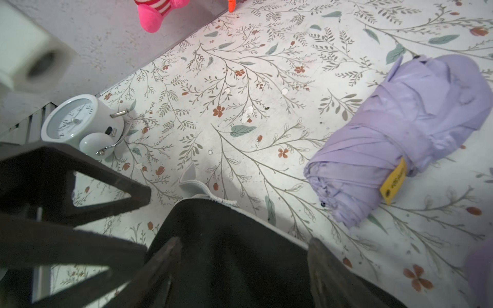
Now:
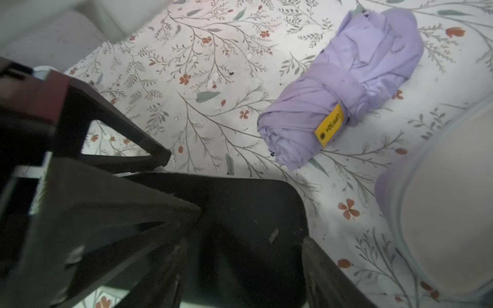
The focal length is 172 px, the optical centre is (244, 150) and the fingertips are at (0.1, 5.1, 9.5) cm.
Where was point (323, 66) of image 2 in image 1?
[381, 115]
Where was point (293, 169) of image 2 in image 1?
[351, 226]
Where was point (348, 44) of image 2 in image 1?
[408, 93]
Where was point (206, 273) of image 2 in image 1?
out of view
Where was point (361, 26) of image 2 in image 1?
[421, 74]
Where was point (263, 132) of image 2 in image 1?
[315, 181]
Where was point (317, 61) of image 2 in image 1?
[371, 107]
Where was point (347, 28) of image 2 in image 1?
[402, 74]
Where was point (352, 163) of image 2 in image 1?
[415, 220]
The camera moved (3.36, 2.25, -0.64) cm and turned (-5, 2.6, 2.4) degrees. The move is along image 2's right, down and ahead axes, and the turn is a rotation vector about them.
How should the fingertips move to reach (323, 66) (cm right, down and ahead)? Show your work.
Match in image 1: (381, 115)
Lens distortion: small
With the camera's turn undone = (381, 115) rotated by (5, -2.6, -2.4) degrees = (370, 95)
Shift in x = 370 - 323 = 47 px
Pixels from centre = 370 - 244 = 126 px
Depth = (focal length * move right - pixels from centre * move ahead) / shift = (172 * 3.36 - 126 * (-0.64)) / 47 = (577.92 - (-80.64)) / 47 = 658.56 / 47 = 14.0 cm
Right of the camera: about 6.4 cm
Down from the camera: about -6.4 cm
Offset = (right, down, depth) - fingertips = (6.4, -6.4, 14.0) - (0.1, 5.1, 9.5) = (6.3, -11.5, 4.5) cm
Would the fingertips close on that exact spot? no
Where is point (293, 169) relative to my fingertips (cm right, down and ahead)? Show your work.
Match in image 1: (351, 226)
Lens distortion: small
With the camera's turn undone = (351, 226) rotated by (5, -2.6, -2.4) degrees = (340, 203)
Shift in x = 340 - 293 = 47 px
Pixels from centre = 340 - 244 = 96 px
Depth = (focal length * move right - pixels from centre * move ahead) / shift = (172 * 3.36 - 96 * (-0.64)) / 47 = (577.92 - (-61.44)) / 47 = 639.36 / 47 = 13.6 cm
Right of the camera: about 3.9 cm
Down from the camera: about 1.3 cm
Offset = (right, down, depth) - fingertips = (3.9, 1.3, 13.6) - (0.1, 5.1, 9.5) = (3.8, -3.8, 4.1) cm
Would the fingertips close on that exact spot? no
